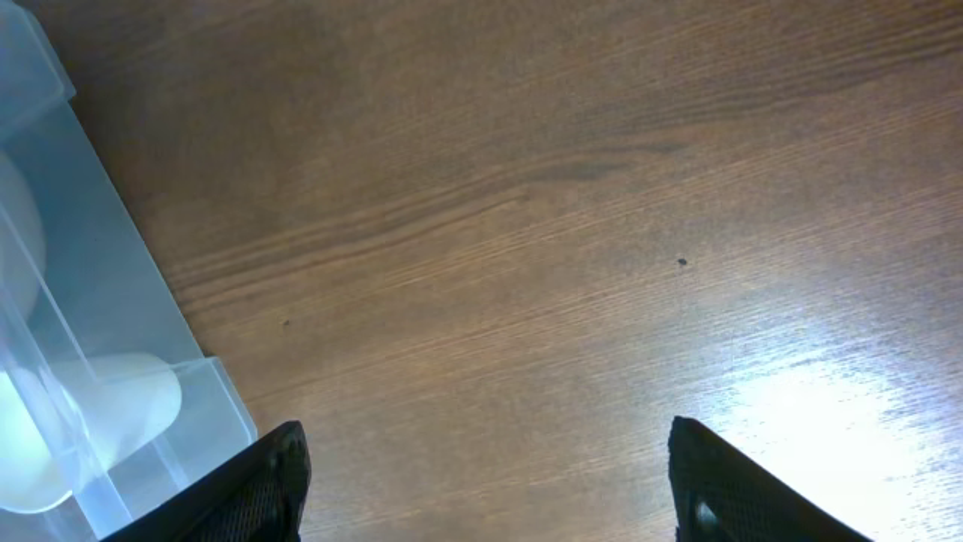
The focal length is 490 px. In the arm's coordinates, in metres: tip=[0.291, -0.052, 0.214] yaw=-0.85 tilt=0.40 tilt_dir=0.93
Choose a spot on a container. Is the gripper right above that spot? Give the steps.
Container: at (125, 419)
Going straight down, the gripper lands at: (508, 309)
Gap right in the image ~ -0.223 m
Gap up in the image ~ -0.063 m
Image right, in the arm's axes = (cos(yaw), sin(yaw)) = (cos(-0.85), sin(-0.85)) = (0.660, -0.751)
Image up, in the arm's axes = (-sin(yaw), cos(yaw)) = (0.751, 0.660)
Move = gap right * image right + gap up * image up = -0.223 * (0.660, -0.751) + (-0.063) * (0.751, 0.660) = (-0.194, 0.126) m
Goal = tip + move = (0.291, -0.052) + (-0.194, 0.126) = (0.097, 0.074) m
Length of the move = sqrt((-0.194)**2 + 0.126**2) = 0.231 m
Lined up (within 0.02 m)? 0.231 >= 0.02, so no
